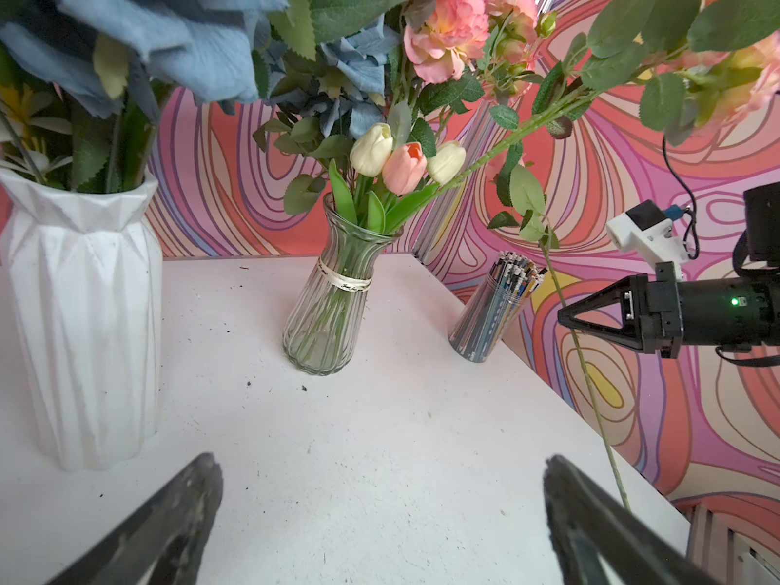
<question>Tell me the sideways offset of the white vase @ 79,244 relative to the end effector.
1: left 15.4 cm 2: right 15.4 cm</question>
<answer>1</answer>
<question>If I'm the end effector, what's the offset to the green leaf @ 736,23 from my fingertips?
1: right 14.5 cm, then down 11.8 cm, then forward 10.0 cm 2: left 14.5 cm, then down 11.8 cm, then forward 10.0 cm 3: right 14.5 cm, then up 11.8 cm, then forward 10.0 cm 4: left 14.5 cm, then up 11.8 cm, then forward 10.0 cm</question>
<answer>3</answer>
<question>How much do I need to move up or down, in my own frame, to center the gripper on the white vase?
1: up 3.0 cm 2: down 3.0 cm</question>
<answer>1</answer>
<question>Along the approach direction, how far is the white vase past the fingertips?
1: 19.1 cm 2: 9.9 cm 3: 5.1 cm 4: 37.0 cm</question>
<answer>2</answer>
